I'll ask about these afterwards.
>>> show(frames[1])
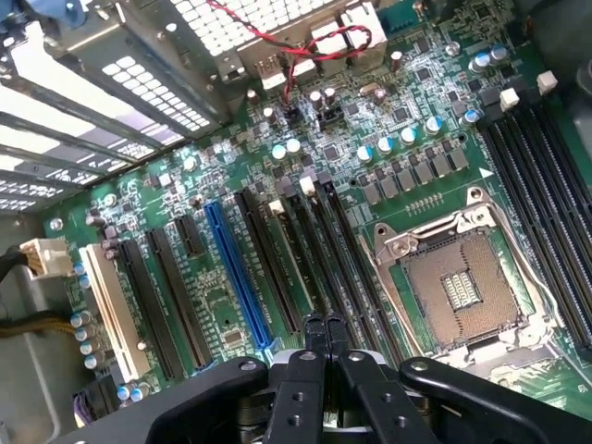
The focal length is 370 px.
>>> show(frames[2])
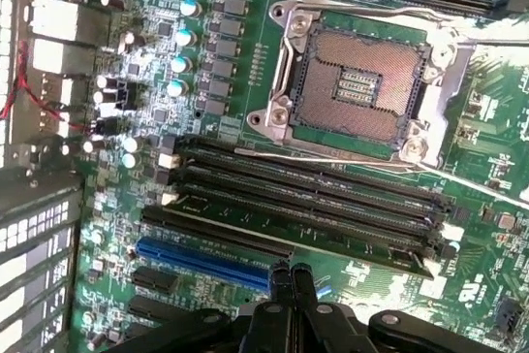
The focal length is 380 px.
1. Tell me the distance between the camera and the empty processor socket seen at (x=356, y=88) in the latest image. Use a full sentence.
The image puts the empty processor socket seen at (x=356, y=88) in the latest image at a depth of 19.3 centimeters.
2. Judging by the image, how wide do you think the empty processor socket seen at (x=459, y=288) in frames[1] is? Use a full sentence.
For the empty processor socket seen at (x=459, y=288) in frames[1], the width is 4.9 centimeters.
